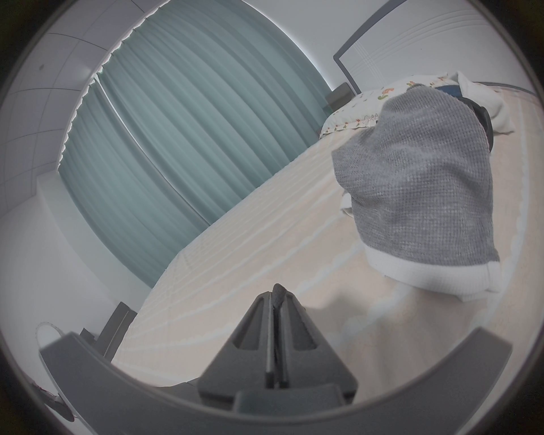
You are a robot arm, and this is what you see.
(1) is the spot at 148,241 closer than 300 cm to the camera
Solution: yes
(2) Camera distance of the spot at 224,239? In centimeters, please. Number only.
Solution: 56.3
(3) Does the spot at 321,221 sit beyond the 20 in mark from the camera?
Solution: no
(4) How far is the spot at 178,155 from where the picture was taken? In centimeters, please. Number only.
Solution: 113.3
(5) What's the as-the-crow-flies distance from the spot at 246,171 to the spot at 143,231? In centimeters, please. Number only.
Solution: 144.7
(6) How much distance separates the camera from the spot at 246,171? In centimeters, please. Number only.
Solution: 125.2
